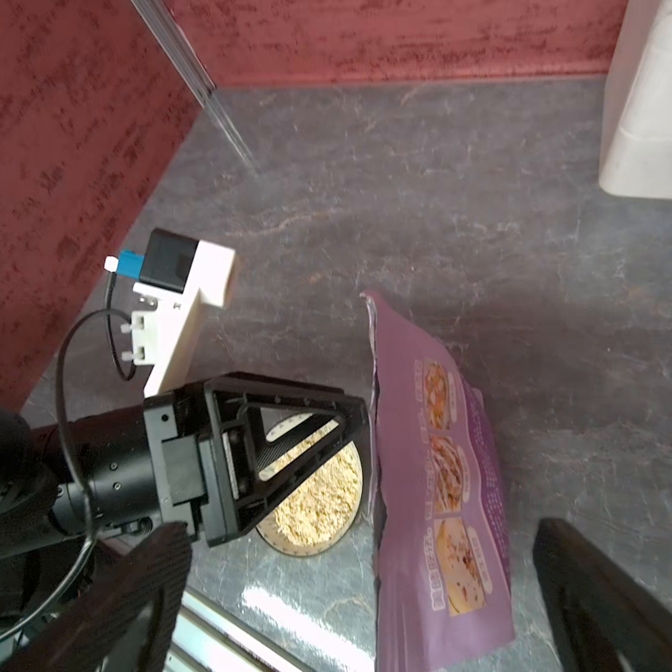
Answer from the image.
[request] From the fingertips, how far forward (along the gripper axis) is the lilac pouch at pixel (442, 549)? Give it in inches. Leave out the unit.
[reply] 2.4
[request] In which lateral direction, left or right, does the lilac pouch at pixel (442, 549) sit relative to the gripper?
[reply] right
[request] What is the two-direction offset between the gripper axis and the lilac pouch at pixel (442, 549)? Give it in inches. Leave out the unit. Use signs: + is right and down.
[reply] (1.7, 3.4)
